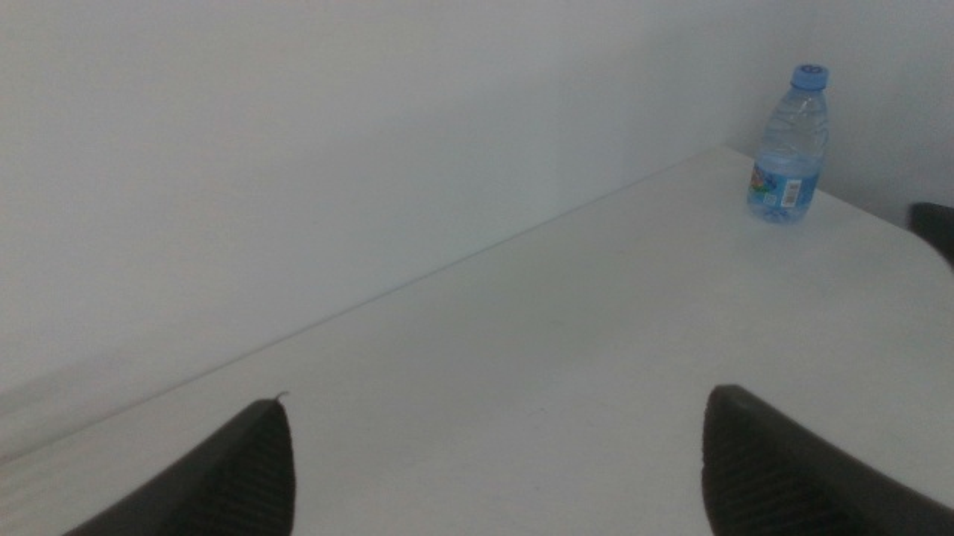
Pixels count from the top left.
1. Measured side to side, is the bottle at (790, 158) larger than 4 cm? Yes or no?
yes
